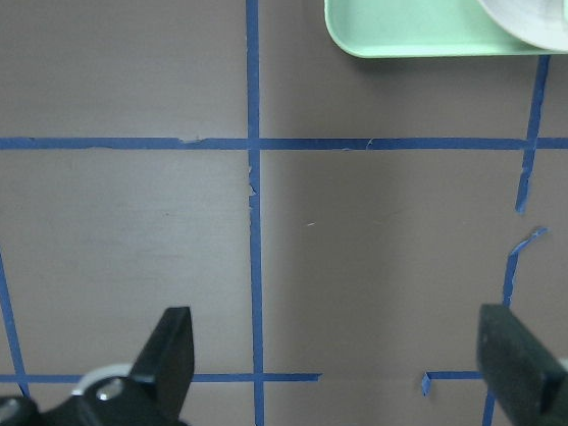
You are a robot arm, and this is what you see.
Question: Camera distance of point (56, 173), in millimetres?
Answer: 423mm

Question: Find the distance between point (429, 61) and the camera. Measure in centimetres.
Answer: 38.6cm

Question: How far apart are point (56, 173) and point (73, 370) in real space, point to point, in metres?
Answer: 0.203m

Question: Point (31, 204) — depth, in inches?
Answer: 17.0in

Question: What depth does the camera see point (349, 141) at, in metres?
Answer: 0.408m

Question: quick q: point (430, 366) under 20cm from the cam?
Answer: No

